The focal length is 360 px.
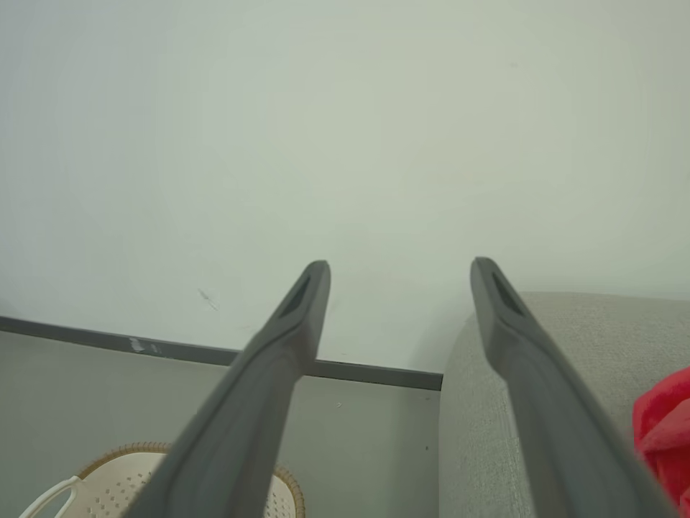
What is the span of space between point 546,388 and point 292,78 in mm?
496

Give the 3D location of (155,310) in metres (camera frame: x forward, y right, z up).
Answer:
(0.763, -0.383, -0.105)

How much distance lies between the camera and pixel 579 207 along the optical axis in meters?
0.456

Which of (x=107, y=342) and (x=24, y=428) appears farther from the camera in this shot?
(x=107, y=342)

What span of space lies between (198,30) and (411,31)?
0.274 metres

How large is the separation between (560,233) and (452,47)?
0.292 m

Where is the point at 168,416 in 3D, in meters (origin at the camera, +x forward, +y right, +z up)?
(0.691, -0.326, -0.292)

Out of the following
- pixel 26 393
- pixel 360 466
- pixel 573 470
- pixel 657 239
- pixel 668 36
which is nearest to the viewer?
pixel 573 470

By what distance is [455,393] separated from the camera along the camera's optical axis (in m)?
0.396

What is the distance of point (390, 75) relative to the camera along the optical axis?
437mm

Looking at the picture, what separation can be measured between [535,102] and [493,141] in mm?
65

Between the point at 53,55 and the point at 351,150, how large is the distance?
458 mm

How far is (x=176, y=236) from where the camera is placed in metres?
0.651

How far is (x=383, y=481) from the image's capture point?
0.563 metres

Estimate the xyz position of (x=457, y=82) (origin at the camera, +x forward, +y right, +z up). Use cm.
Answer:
(42.2, 13.9, 21.8)

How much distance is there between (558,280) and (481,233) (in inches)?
5.70

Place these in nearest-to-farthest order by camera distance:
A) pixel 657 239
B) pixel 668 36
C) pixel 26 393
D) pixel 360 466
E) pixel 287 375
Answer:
pixel 287 375, pixel 668 36, pixel 657 239, pixel 360 466, pixel 26 393

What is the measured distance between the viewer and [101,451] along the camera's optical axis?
63.0 centimetres

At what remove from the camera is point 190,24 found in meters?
0.466

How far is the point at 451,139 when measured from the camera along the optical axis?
18.01 inches

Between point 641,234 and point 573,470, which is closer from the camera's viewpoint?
point 573,470

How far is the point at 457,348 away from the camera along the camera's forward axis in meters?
0.446

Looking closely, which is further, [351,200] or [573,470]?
[351,200]
